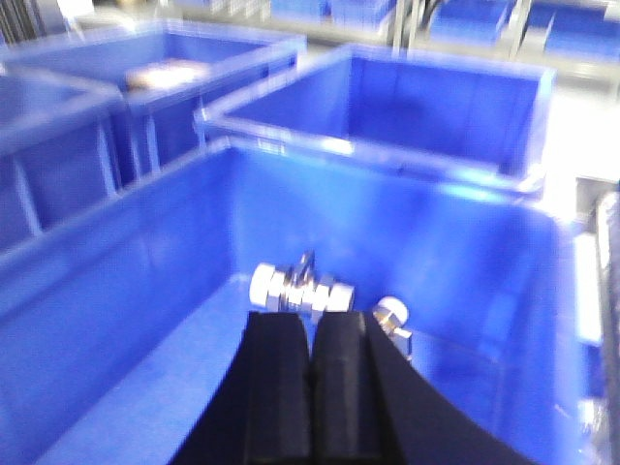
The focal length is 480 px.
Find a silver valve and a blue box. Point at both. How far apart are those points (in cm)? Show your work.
Silver valve: pixel (292, 288), depth ≈ 46.1 cm
Blue box: pixel (431, 108), depth ≈ 82.0 cm
Gap across the image ≈ 34.1 cm
Depth gap = 82.0 - 46.1 = 35.9 cm
Total distance = sqrt(gap across the image^2 + depth gap^2) = sqrt(34.1^2 + 35.9^2) = 49.5 cm
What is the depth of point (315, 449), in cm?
7.6
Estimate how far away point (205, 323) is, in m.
0.46
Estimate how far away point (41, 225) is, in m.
0.47
